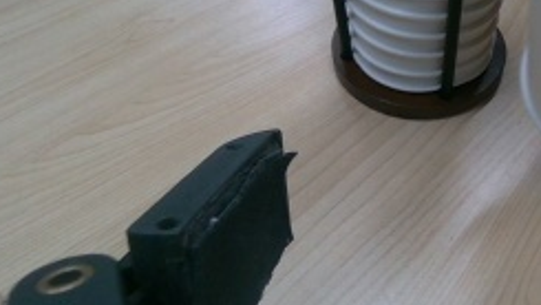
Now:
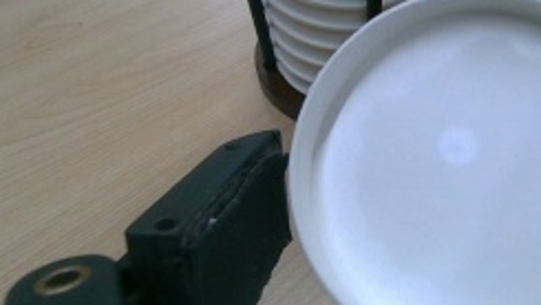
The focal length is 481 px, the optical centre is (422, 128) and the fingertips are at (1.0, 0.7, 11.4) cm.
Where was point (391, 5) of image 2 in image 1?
out of view
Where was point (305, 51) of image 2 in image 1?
[384, 41]
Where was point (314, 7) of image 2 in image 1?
out of view
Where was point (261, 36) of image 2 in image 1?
[341, 27]
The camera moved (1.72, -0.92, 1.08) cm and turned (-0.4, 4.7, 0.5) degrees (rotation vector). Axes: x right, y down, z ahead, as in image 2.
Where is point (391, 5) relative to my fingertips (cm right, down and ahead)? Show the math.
Same point in image 1: out of view, so can't triangulate
Depth ≈ 21.5 cm
Right of the camera = (x - centre x) * depth / focal length = (391 - 422) * 21.5 / 481 = -1.4 cm
Down from the camera = (y - centre y) * depth / focal length = (5 - 128) * 21.5 / 481 = -5.5 cm
Offset = (right, down, depth) - fingertips = (-1.4, -5.5, 21.5) - (1.0, 0.7, 11.4) = (-2.4, -6.2, 10.1) cm
If I closed now, would that point be between the fingertips? no
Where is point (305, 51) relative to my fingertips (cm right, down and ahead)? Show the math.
Same point in image 1: (384, 41)
Lens distortion: small
Without the rotation = (384, 41) rotated by (0.4, -4.7, -0.5) degrees = (343, 37)
Parallax in x = 343 - 305 = 38 px
Pixels from centre = 343 - 422 = -79 px
Depth = (focal length * move right - pixels from centre * move ahead) / parallax = (481 * 1.72 - (-79) * 1.08) / 38 = (827.32 - (-85.32)) / 38 = 912.64 / 38 = 24.0 cm
Right of the camera = (x - centre x) * depth / focal length = (305 - 422) * 24.0 / 481 = -5.8 cm
Down from the camera = (y - centre y) * depth / focal length = (51 - 128) * 24.0 / 481 = -3.8 cm
Offset = (right, down, depth) - fingertips = (-5.8, -3.8, 24.0) - (1.0, 0.7, 11.4) = (-6.8, -4.5, 12.6) cm
If I closed now, would that point be between the fingertips? no
